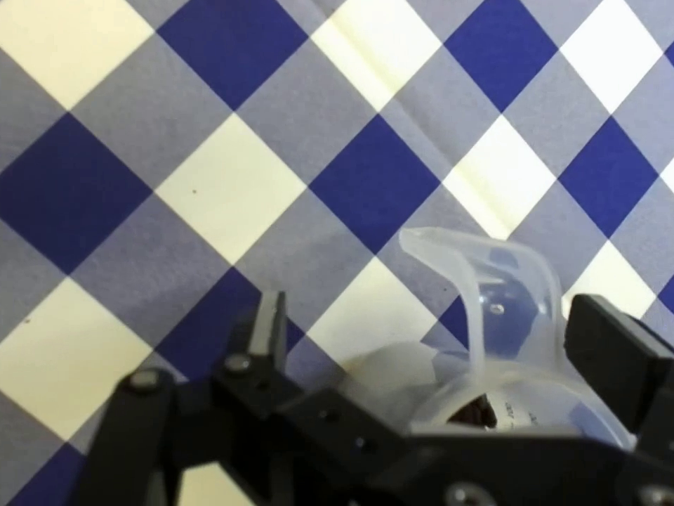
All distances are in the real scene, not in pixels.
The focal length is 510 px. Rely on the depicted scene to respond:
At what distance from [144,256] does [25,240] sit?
41 millimetres

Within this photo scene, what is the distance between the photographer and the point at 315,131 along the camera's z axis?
0.211 meters

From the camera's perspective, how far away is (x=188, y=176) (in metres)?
0.198

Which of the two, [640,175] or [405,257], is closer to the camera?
[405,257]

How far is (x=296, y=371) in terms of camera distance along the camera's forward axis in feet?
0.687

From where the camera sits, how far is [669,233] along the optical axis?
0.259 metres

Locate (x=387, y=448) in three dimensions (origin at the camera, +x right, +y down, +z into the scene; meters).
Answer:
(0.008, 0.032, 0.084)

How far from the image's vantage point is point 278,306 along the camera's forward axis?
14.6cm

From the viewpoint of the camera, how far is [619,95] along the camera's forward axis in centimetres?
25.0

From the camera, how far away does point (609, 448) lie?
9.3 cm

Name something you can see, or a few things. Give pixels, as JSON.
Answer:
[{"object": "jug", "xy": [514, 309]}]

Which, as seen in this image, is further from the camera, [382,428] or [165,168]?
[165,168]

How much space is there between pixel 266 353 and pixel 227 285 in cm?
8.5

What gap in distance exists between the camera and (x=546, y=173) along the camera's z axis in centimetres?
24.0

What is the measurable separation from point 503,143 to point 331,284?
0.333 feet

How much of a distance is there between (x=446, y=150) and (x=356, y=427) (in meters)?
0.163

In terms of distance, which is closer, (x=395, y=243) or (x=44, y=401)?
(x=44, y=401)

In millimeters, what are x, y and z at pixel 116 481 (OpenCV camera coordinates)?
(-35, 36, 82)
